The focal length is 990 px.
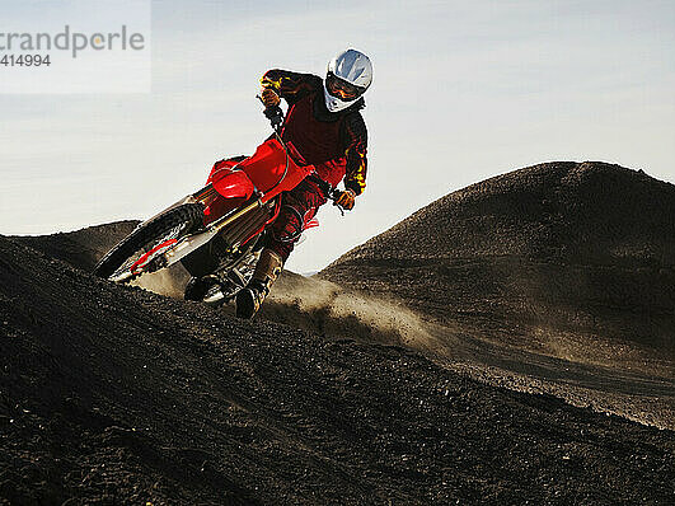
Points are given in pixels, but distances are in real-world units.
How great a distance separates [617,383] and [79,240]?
847 cm

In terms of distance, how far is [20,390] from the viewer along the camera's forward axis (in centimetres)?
581

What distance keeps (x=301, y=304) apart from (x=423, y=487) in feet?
27.6

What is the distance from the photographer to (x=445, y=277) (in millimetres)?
19915

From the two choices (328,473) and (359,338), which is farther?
(359,338)

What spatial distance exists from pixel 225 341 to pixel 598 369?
29.3ft

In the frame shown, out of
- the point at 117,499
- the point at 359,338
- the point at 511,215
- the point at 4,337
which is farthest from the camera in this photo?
the point at 511,215

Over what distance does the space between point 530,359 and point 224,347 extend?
8.01m

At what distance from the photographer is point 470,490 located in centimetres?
775

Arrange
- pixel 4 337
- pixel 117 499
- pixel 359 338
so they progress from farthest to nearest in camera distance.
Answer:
1. pixel 359 338
2. pixel 4 337
3. pixel 117 499

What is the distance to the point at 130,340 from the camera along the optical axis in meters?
7.99

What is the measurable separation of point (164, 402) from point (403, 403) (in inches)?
108

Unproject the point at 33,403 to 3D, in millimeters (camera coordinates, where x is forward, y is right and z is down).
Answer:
(5724, -1749, 867)

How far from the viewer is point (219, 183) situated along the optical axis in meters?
11.0

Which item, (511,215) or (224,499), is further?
(511,215)

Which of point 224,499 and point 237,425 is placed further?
point 237,425

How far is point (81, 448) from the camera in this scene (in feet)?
18.0

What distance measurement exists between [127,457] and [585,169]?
19606mm

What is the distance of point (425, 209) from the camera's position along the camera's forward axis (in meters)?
23.2

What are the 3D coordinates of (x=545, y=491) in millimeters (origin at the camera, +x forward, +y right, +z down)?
(8182, 1718, 1964)

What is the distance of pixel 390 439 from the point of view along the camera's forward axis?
8.15 metres

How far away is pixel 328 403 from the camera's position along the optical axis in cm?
837

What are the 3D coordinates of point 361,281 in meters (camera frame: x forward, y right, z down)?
(19.56, 0.48, 0.56)
